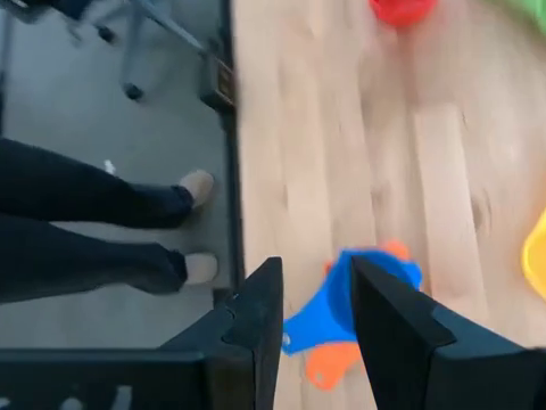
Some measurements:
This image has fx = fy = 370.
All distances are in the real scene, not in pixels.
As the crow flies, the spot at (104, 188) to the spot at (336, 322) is 34.3 inches.
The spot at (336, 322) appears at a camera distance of 12.4 inches.
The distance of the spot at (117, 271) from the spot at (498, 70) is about 38.6 inches.
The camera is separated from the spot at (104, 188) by 39.6 inches.
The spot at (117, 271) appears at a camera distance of 40.2 inches.
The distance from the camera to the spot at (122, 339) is 58.9 inches.
